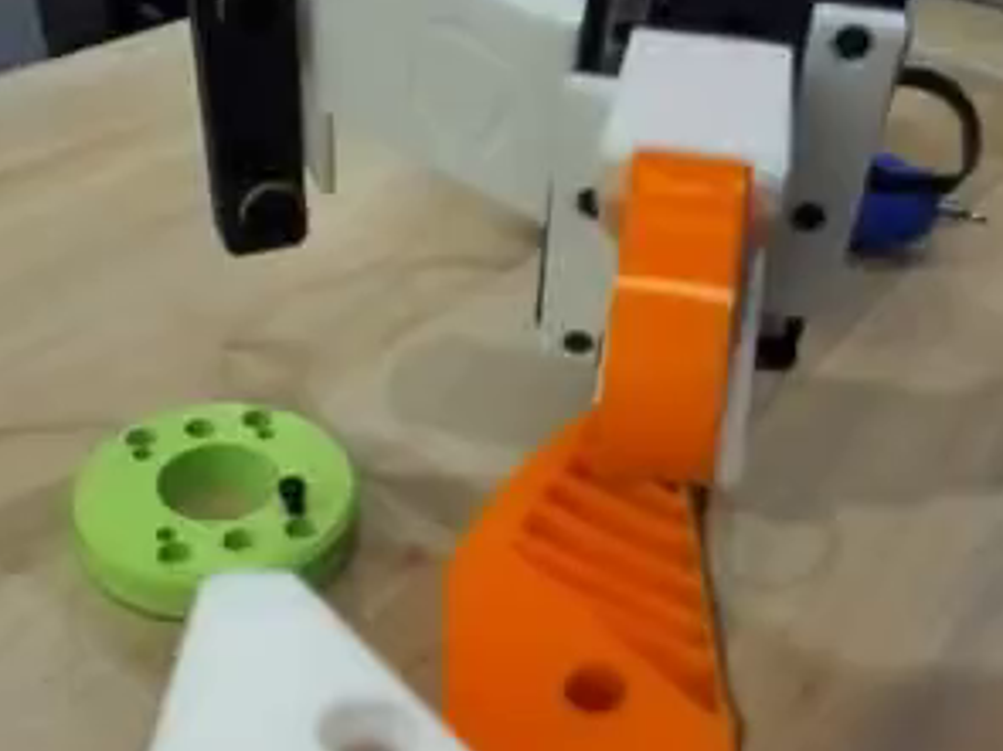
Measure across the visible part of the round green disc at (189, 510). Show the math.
Actual span ≈ 8.6 cm
Endpoints: (81, 537), (352, 471)
Span in pixels = √((352 − 81)² + (537 − 471)²) = 279 px
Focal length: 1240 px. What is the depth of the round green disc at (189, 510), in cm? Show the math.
Depth = focal length × actual span ÷ span in pixels = 1240 × 8.6 ÷ 279 = 38.2 cm
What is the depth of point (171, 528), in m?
0.380
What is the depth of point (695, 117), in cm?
21.1
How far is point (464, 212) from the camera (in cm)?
60.4
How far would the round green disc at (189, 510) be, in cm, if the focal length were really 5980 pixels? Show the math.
Depth = focal length × actual span ÷ span in pixels = 5980 × 8.6 ÷ 279 = 184.3 cm
